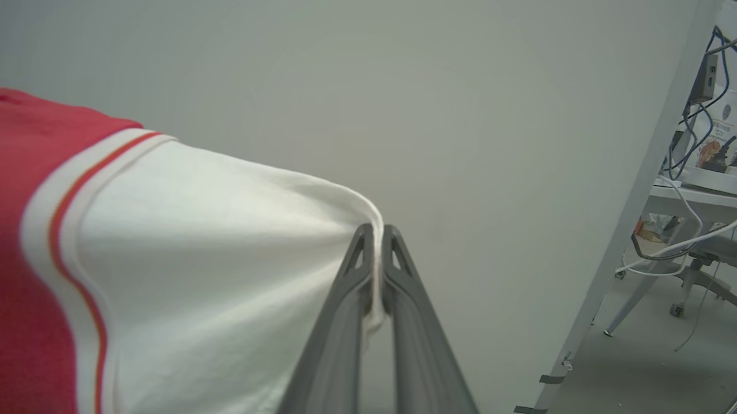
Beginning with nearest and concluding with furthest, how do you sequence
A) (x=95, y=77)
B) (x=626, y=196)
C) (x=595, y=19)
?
(x=595, y=19)
(x=626, y=196)
(x=95, y=77)

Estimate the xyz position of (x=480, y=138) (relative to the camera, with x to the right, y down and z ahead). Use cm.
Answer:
(15.2, -9.1, 37.9)

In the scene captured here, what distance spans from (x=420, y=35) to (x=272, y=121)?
0.234 metres

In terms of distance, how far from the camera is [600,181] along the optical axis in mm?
364

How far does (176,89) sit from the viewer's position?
0.424 metres

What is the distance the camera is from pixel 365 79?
14.70 inches

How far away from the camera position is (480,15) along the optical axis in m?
0.328

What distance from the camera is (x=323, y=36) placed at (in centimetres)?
36.3

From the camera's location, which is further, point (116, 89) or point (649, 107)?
point (116, 89)

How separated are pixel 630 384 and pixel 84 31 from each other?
6.082 feet

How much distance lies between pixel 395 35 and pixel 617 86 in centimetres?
26.8

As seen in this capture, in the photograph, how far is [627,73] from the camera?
12.21 inches

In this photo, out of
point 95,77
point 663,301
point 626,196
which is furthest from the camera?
point 663,301

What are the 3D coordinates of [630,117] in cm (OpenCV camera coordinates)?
(31.3, -10.6, 32.5)

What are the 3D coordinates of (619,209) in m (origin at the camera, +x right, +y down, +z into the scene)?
(0.340, 0.004, 0.371)

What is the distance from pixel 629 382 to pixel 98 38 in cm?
183.5

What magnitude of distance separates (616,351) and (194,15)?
181.1cm

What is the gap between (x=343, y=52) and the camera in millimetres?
365

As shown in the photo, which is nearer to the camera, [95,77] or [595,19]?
[595,19]

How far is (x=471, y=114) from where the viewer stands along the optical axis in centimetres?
36.7

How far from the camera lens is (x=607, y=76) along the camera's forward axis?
0.316 metres

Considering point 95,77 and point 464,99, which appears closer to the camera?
point 464,99

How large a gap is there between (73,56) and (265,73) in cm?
34.3
